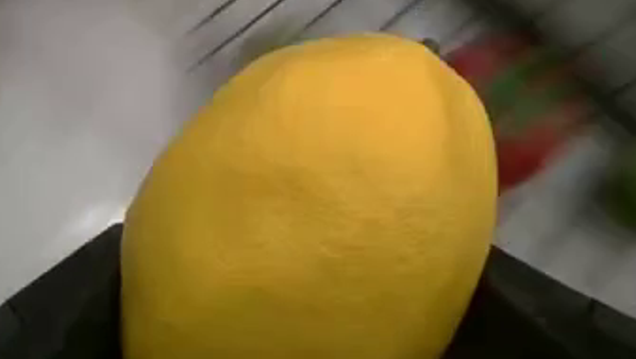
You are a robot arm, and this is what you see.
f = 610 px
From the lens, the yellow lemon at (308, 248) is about 78 millimeters away.
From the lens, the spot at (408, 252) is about 80 millimeters away.
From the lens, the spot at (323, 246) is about 78 millimeters away.
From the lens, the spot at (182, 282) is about 80 millimeters away.
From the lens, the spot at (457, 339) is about 93 millimeters away.
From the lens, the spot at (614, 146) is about 376 millimeters away.
